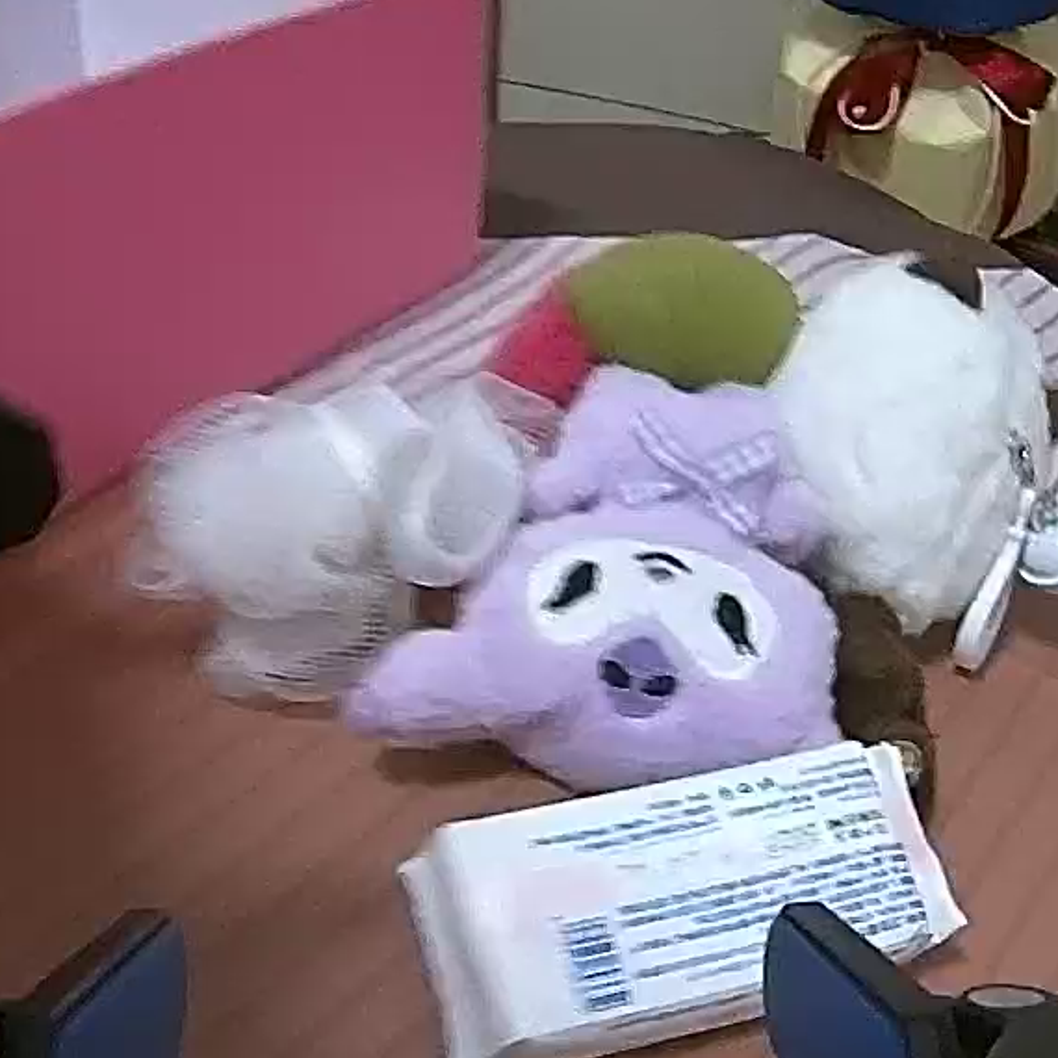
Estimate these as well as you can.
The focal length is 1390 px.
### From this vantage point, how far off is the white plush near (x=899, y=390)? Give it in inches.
11.5 in

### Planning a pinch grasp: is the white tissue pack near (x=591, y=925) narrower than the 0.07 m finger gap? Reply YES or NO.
YES

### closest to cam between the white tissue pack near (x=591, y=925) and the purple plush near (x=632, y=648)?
the white tissue pack

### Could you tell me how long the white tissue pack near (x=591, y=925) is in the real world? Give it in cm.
9.2 cm

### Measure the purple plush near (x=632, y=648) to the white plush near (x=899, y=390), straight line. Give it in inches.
3.5 in

